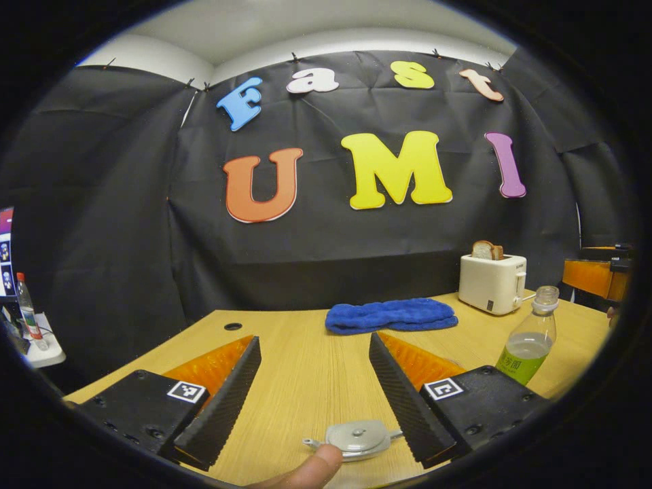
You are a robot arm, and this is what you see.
The scene depth at the spot at 263,409 is 212 mm.
The spot at 346,213 is at a depth of 644 mm.
Taking depth into account, the spot at 263,409 and the spot at 407,297 are 545 mm apart.
The range from the camera to the spot at 183,175 is 685 mm.
The estimated depth of the spot at 174,178 from the camera is 681 mm.
The spot at 375,140 has a depth from the camera of 635 mm.
